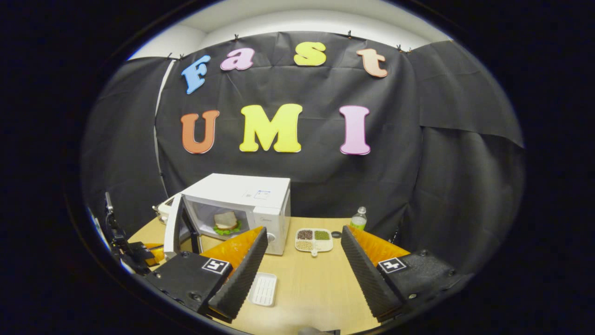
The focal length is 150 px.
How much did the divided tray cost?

The photo can't show what the tray cost.

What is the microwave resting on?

The wooden table.

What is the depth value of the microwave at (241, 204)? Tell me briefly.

Looks like 43.1 centimetres.

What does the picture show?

A fisheye view over a gripper's jaws shows a wooden table with a white microwave and other small items, in front of a black curtain with colourful letters.

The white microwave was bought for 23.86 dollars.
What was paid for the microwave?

23.86 dollars.

